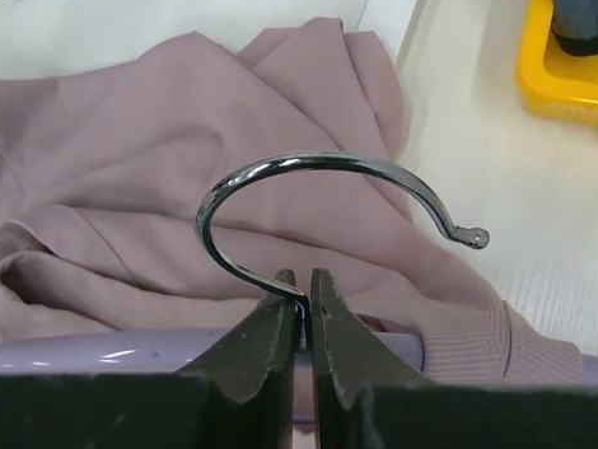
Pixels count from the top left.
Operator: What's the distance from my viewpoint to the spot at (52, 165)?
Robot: 33.0 centimeters
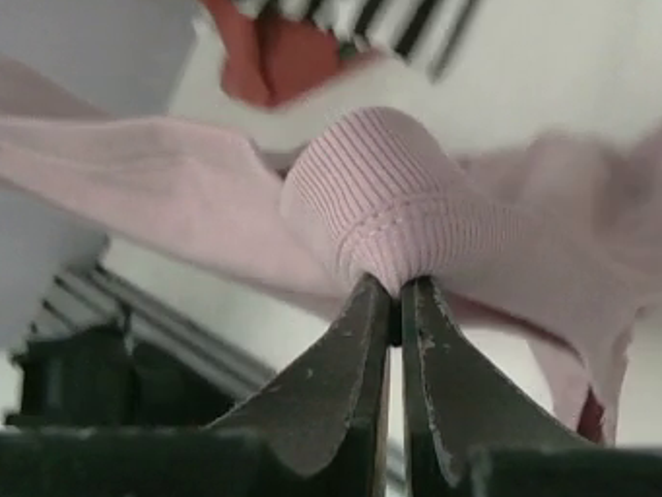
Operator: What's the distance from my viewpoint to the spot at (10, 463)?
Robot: 3.6 centimeters
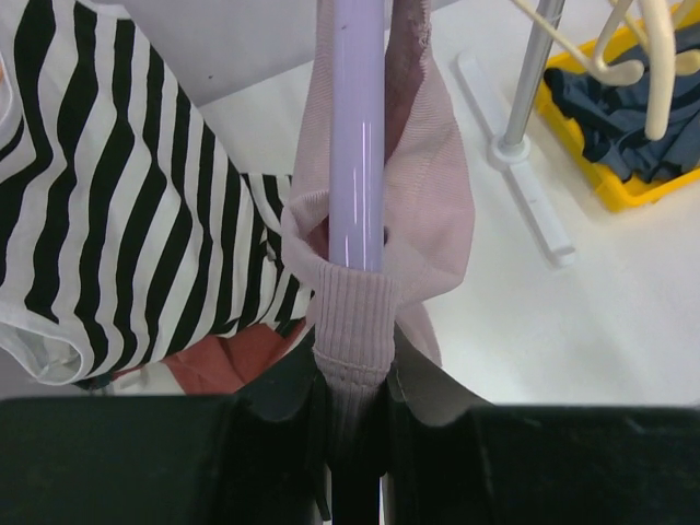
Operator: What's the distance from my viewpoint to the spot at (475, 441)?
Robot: 3.3 centimeters
